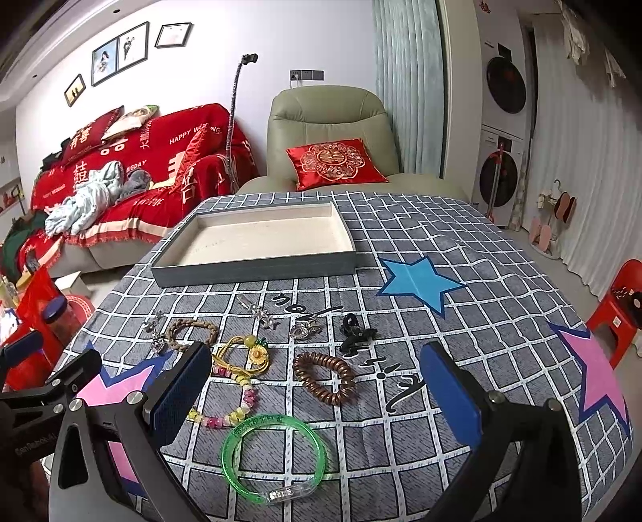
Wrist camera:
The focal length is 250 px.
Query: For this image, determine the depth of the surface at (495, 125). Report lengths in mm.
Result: 1250 mm
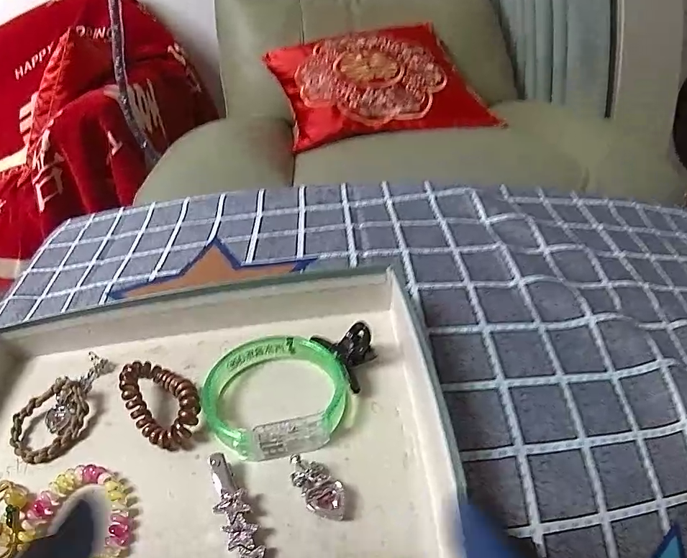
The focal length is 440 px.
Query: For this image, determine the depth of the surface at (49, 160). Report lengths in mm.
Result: 719 mm
